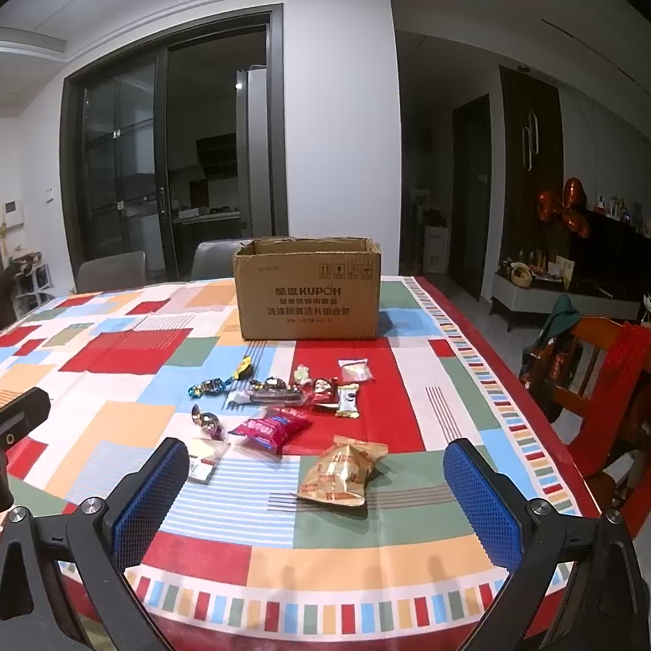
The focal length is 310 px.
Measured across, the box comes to 229 mm.
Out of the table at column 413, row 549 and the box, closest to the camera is the table.
